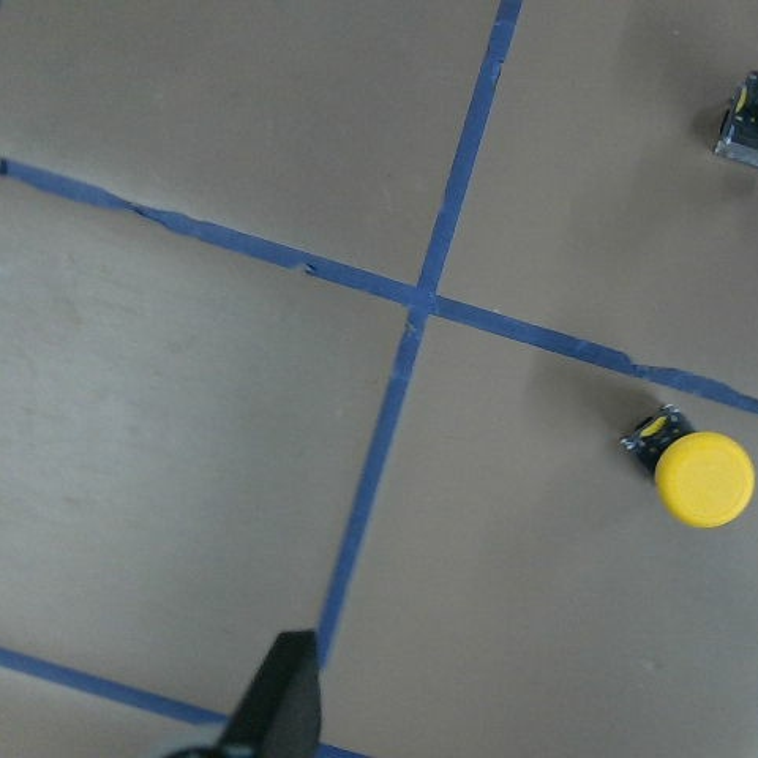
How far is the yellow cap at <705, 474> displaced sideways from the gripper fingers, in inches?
right 3.0 in

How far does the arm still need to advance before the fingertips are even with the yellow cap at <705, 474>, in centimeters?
approximately 12.8 cm

